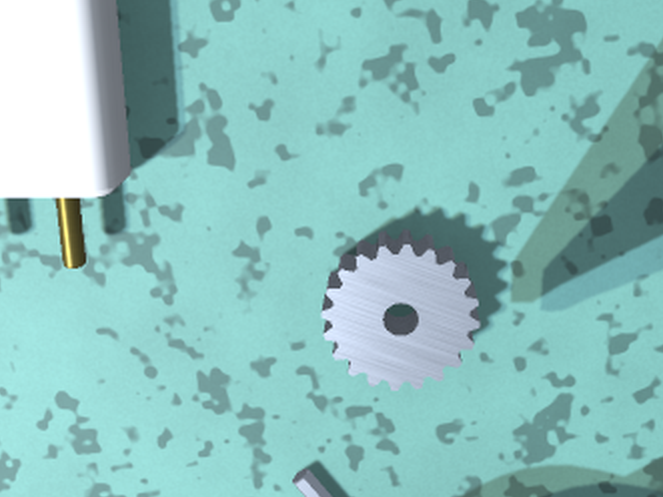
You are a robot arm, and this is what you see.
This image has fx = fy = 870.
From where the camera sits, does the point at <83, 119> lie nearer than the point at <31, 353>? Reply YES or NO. YES
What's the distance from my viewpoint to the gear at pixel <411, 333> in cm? About 17.7 cm
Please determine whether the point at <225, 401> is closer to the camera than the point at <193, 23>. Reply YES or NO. NO
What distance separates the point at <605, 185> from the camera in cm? About 17.5 cm
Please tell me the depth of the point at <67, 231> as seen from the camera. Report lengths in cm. About 17.3 cm
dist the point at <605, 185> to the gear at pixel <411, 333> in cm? About 5.0 cm
